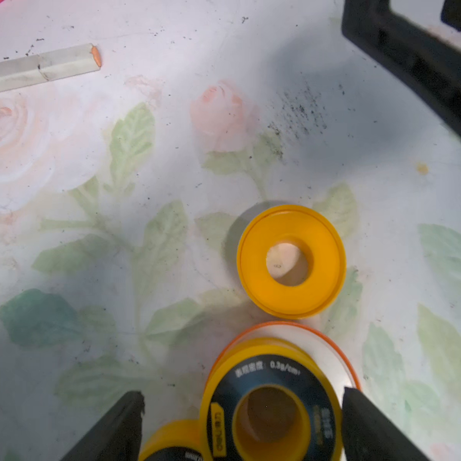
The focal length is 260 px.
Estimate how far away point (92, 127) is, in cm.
16.7
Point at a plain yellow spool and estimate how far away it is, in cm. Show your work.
Pixel: (296, 224)
Opposite edges: (237, 262), (345, 262)
Span in pixels = 345 − 237 = 108 px
Real span ≈ 5.5 cm
Depth = focal length × real span ÷ span in pixels = 260 × 5.5 ÷ 108 = 13.2 cm
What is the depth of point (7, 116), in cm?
16.8
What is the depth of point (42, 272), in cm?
15.1
